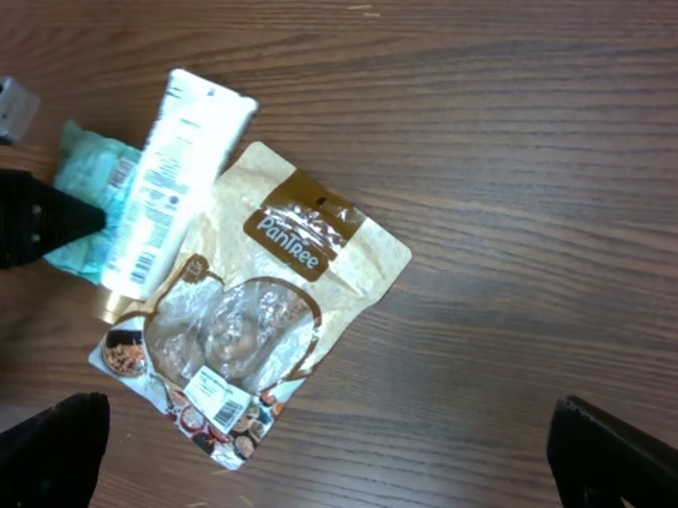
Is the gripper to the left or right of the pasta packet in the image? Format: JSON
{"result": "right"}

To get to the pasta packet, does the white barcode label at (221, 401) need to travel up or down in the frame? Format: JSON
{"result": "up"}

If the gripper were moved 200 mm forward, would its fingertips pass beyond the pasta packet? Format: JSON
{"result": false}

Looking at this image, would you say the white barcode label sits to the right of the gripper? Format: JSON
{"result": false}

